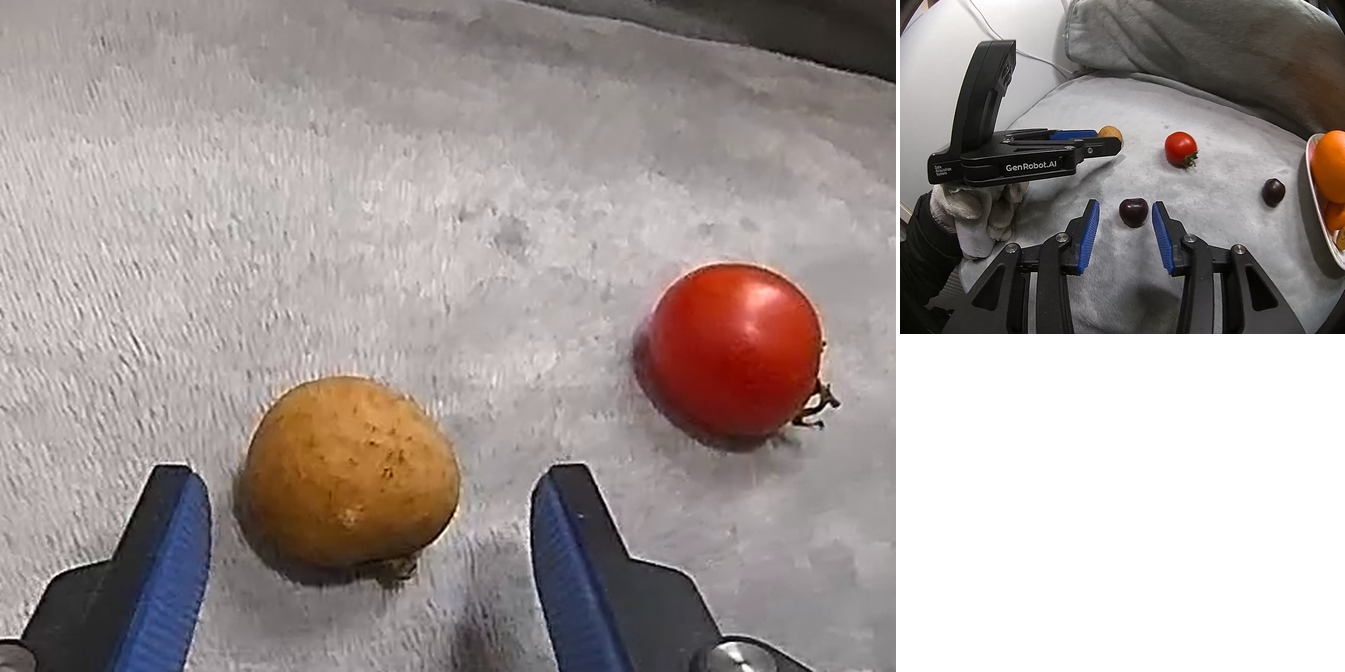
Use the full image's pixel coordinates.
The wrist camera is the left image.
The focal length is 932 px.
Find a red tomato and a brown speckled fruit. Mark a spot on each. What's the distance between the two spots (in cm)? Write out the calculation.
Red tomato: at (734, 348), depth ≈ 15.3 cm
Brown speckled fruit: at (348, 495), depth ≈ 11.6 cm
Difference in the image plane ≈ 6.8 cm
Depth difference = 15.3 - 11.6 = 3.7 cm
Total distance = sqrt(difference in the image plane^2 + depth difference^2) = sqrt(6.8^2 + 3.7^2) = 7.7 cm
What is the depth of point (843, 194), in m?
0.235
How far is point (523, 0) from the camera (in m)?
0.255
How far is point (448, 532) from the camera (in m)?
0.138
